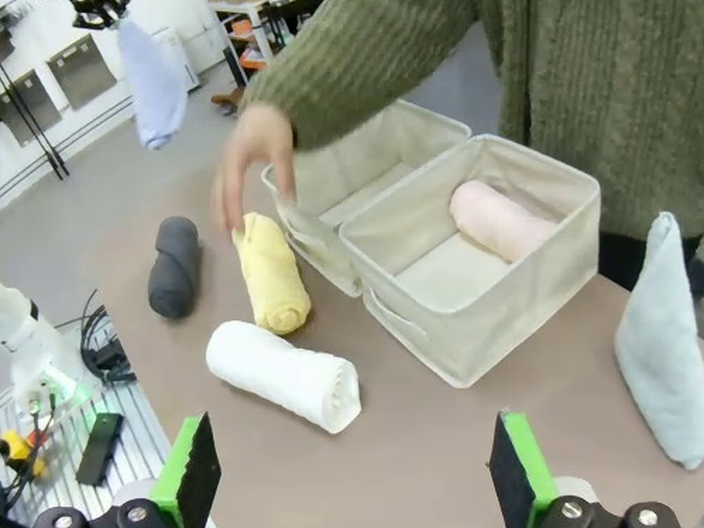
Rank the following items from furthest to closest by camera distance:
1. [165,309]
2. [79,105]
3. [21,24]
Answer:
[79,105]
[21,24]
[165,309]

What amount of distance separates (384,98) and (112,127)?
4.241 metres

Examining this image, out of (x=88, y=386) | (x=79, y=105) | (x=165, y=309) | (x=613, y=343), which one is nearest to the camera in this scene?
(x=613, y=343)

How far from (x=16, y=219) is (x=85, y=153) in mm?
830

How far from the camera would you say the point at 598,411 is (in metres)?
0.529

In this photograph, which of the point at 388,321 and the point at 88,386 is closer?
the point at 388,321

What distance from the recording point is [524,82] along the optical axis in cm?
66.3

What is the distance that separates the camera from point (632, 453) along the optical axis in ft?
1.577

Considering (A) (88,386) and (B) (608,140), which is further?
(A) (88,386)

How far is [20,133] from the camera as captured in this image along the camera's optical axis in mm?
3591

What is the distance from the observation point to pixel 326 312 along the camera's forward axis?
747 millimetres

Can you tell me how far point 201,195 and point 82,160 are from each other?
11.307 feet

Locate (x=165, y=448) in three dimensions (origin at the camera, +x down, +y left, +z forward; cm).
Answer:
(32.0, 32.6, 81.7)

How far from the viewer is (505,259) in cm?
70.2

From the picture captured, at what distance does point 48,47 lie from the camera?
3.452m

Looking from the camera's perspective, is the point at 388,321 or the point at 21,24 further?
the point at 21,24

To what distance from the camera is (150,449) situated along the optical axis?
825 millimetres

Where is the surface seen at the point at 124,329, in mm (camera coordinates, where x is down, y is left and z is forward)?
(114, 403, 845)

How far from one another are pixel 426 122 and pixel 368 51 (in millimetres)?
267

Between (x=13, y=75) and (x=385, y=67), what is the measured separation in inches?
163.67

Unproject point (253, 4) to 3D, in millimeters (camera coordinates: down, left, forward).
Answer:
(-1640, 614, 2920)

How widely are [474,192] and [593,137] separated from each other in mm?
191

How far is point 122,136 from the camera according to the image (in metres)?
3.904
